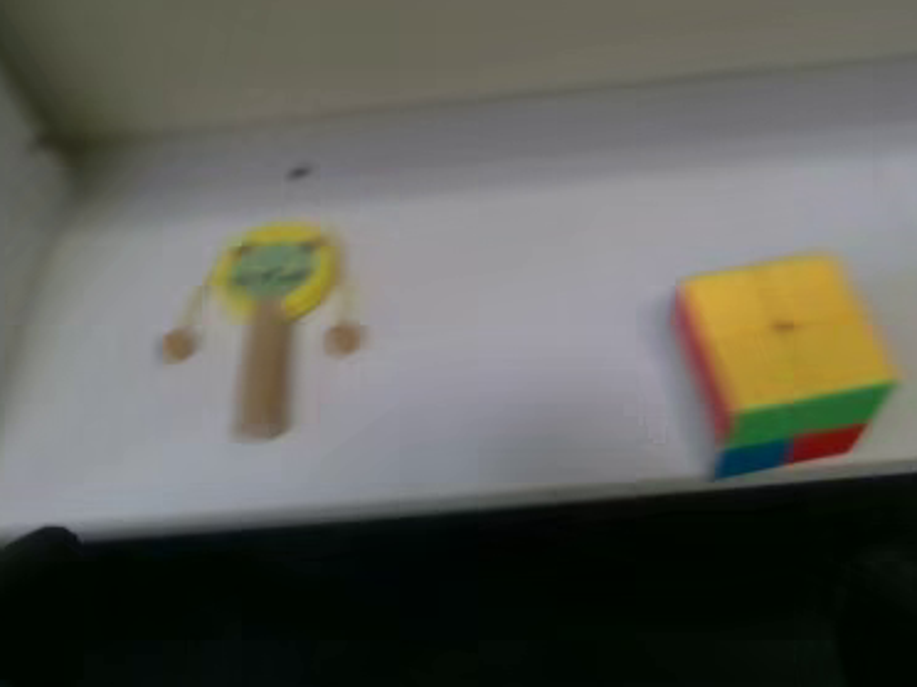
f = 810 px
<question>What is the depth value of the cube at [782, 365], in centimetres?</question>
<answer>The cube at [782, 365] sits about 23.9 cm away.</answer>
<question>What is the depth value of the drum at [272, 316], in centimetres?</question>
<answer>The drum at [272, 316] sits about 32.0 cm away.</answer>
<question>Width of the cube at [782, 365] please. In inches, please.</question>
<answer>Roughly 2.2 in.</answer>
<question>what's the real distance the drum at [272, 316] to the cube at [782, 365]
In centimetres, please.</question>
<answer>approx 19.0 cm</answer>
